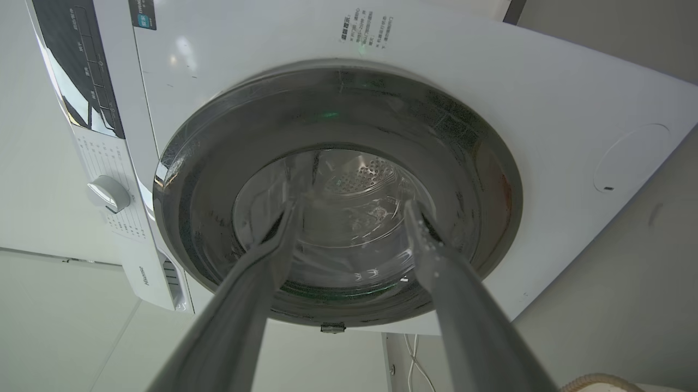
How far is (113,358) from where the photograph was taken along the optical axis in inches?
34.25

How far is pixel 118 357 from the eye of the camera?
87.8 centimetres

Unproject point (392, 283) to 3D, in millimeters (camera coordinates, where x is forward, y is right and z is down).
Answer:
(485, 83, 164)

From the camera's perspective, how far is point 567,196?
39.5 cm

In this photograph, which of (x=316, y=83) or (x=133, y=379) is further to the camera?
(x=133, y=379)

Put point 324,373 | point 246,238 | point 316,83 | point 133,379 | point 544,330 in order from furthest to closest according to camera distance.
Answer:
point 324,373, point 133,379, point 544,330, point 246,238, point 316,83

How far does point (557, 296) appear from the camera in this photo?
0.536 m

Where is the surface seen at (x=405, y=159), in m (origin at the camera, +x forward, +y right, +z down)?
(0.298, 0.065, -0.038)

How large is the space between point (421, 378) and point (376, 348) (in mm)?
273

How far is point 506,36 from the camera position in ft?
0.858

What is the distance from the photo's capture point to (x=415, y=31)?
0.840 feet

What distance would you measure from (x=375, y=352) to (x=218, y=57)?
4.536ft

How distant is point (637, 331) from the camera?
38.8 cm

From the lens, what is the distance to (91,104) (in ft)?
1.023

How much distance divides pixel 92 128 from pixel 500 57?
1.619 feet

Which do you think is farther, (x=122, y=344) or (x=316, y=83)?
(x=122, y=344)

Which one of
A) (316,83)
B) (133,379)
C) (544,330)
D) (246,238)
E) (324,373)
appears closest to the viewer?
(316,83)

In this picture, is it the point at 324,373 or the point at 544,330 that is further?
the point at 324,373

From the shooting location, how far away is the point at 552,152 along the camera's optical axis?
0.347 meters

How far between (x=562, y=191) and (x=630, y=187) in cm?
11.7

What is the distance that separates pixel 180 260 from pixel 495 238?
45.7 centimetres

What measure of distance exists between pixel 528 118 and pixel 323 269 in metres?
0.398

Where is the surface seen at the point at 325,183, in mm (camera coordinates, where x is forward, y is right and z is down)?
(401, -32, -15)
